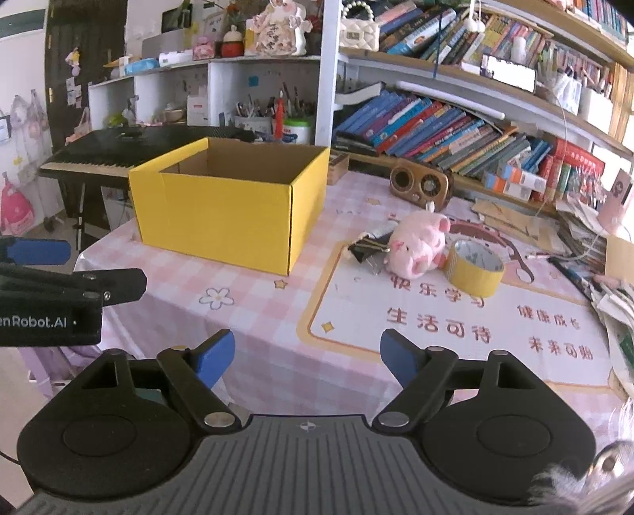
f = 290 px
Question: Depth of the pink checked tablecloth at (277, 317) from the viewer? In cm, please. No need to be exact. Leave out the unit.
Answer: 31

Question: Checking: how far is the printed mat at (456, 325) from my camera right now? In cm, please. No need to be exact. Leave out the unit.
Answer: 31

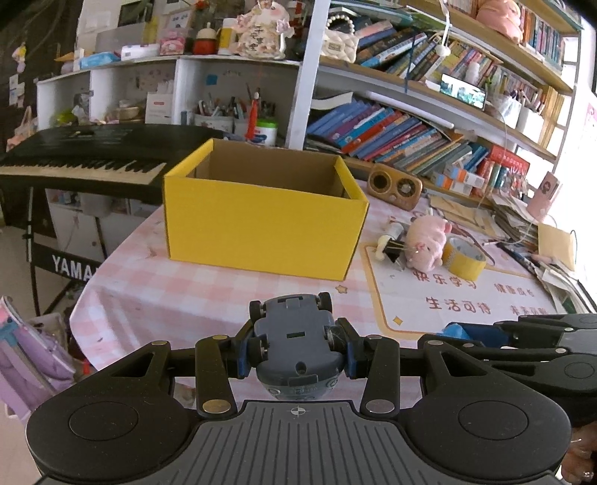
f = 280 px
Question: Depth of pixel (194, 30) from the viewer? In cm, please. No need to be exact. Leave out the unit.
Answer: 61

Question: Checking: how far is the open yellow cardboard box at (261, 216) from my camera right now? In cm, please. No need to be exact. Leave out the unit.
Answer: 31

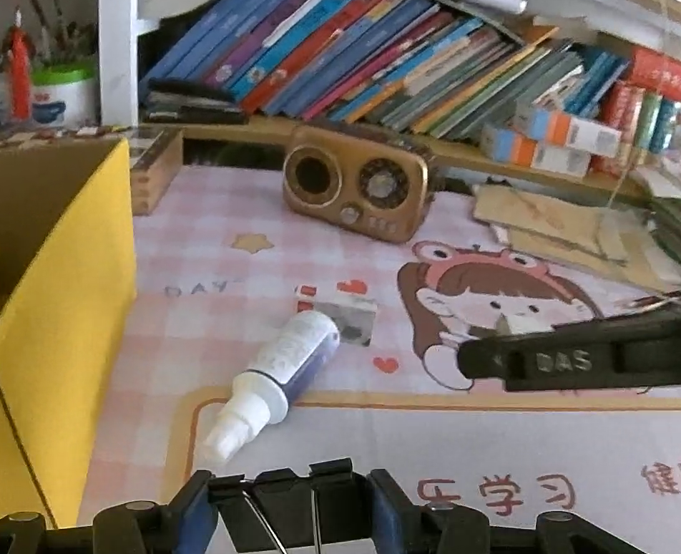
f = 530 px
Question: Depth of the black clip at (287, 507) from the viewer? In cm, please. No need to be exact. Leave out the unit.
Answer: 13

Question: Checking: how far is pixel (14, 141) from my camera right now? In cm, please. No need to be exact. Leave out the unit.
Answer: 51

